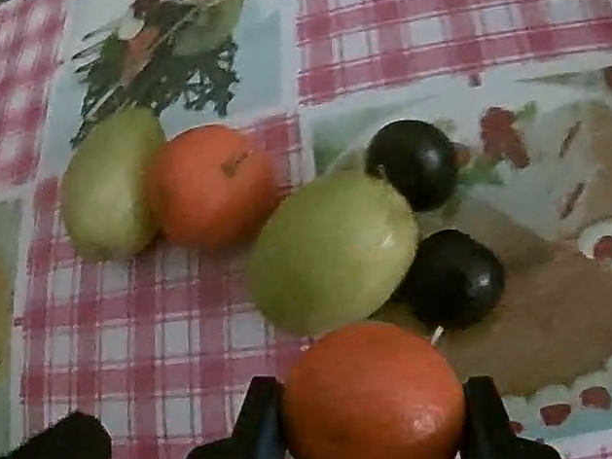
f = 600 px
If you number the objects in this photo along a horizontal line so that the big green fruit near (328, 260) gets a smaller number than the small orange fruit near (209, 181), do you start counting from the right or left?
right

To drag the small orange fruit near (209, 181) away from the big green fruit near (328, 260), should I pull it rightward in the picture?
no

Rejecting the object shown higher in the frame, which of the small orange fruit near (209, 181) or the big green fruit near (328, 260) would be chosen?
the big green fruit

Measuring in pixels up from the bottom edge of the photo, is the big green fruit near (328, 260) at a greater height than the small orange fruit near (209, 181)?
no

